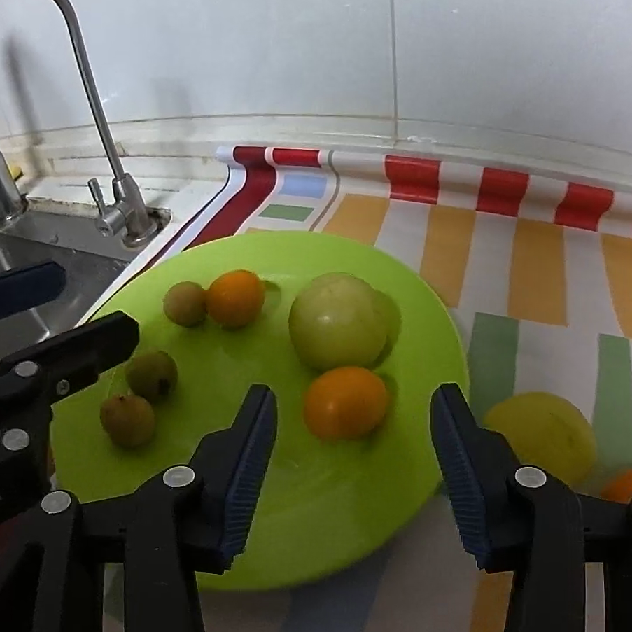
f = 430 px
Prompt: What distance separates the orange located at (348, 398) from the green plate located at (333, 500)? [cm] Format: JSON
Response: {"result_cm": 4.4}

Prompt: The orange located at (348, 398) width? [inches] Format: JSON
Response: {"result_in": 1.4}

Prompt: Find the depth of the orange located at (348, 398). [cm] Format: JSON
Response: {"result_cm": 17.6}

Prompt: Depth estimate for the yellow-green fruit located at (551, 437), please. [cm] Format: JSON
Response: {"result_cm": 13.9}

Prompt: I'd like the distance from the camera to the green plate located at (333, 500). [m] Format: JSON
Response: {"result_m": 0.160}

